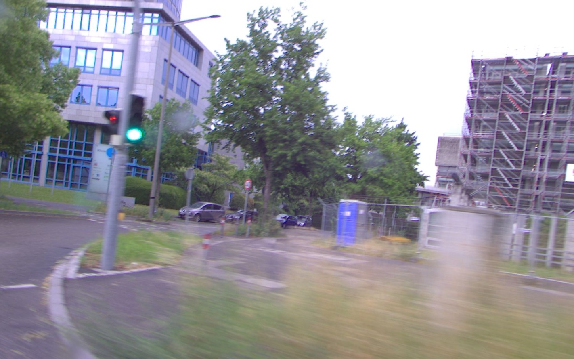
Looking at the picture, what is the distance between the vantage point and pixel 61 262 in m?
7.63

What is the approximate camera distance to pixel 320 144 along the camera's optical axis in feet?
71.9

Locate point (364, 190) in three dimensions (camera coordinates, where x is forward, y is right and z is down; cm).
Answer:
(3424, 674, 92)

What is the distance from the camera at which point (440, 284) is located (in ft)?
8.88

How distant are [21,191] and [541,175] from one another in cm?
5383

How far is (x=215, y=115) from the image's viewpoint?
79.8 ft

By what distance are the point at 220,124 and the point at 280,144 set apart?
4.13m

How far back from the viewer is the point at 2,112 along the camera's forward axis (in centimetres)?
1515

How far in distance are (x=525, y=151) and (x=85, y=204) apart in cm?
4741

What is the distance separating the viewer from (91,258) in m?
8.06

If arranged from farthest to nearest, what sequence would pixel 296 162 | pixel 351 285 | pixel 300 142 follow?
pixel 296 162, pixel 300 142, pixel 351 285

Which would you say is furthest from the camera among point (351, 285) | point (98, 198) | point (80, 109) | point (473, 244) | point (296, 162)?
point (80, 109)

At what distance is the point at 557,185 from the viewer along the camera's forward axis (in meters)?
46.4

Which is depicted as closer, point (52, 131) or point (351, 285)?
point (351, 285)

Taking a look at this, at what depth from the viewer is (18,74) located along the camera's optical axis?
17.6 metres

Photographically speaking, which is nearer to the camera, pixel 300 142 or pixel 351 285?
pixel 351 285

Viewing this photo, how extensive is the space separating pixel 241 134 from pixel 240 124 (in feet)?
1.58

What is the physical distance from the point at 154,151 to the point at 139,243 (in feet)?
57.7

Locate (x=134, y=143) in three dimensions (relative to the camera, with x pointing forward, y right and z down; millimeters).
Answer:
(7435, -2761, -609)

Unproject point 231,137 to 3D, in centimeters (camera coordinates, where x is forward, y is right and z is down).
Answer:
(2312, -317, -225)

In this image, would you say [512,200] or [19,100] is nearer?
[19,100]

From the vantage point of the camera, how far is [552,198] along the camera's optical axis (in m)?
47.0

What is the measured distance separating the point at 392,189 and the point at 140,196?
72.3 ft
